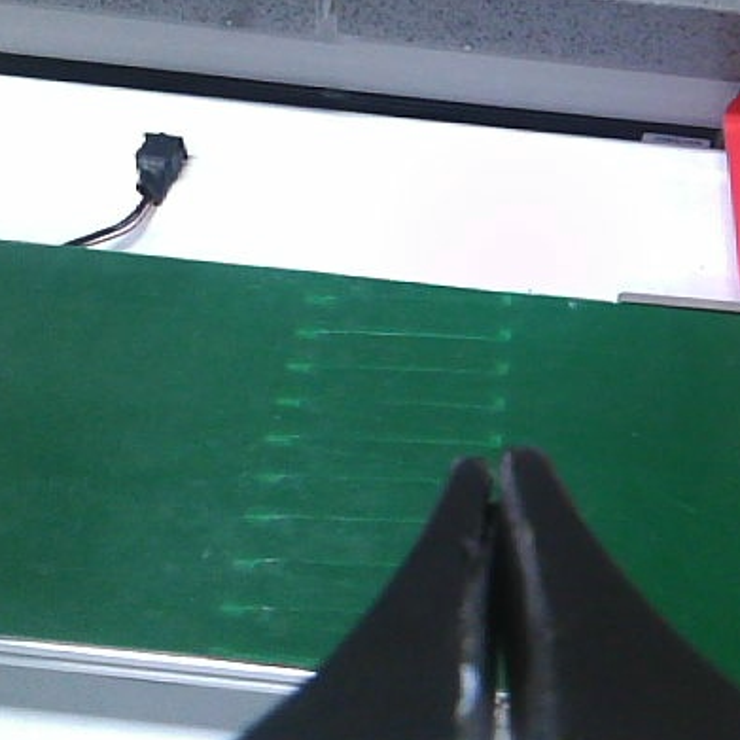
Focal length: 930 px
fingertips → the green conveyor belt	228 mm
